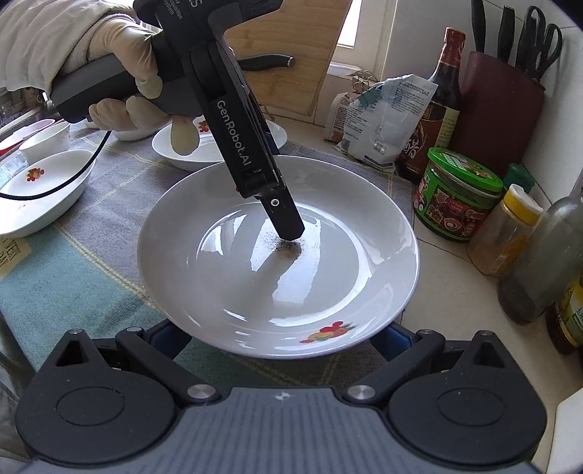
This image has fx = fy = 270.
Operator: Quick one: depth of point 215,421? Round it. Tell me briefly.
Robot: Roughly 5 cm.
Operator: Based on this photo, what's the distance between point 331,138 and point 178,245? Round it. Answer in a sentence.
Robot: My estimate is 35 cm.
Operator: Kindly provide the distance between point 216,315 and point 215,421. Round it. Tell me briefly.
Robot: approx 9 cm
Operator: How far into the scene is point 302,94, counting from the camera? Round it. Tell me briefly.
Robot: 36 cm.
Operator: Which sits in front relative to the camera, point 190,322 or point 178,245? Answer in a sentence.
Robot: It's point 190,322.
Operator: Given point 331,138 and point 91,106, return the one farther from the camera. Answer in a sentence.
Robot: That would be point 331,138.
